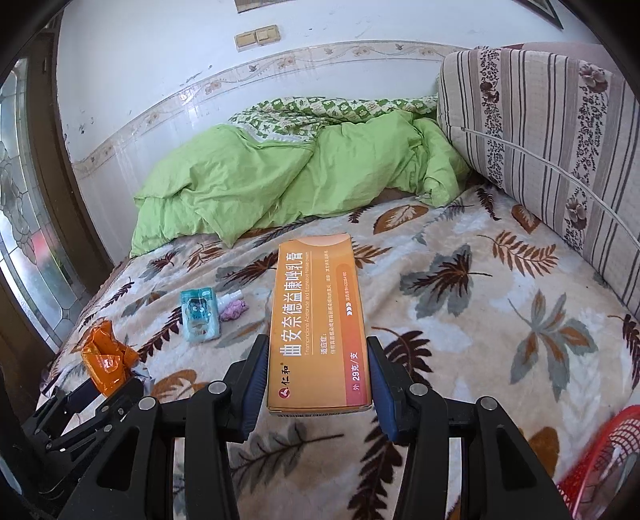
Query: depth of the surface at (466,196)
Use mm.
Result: 536
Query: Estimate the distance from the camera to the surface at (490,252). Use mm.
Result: 346
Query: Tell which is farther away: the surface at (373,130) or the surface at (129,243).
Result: surface at (129,243)
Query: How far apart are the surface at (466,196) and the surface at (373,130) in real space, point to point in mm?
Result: 313
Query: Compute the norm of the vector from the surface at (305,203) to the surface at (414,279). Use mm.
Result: 385
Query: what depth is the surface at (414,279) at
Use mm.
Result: 343
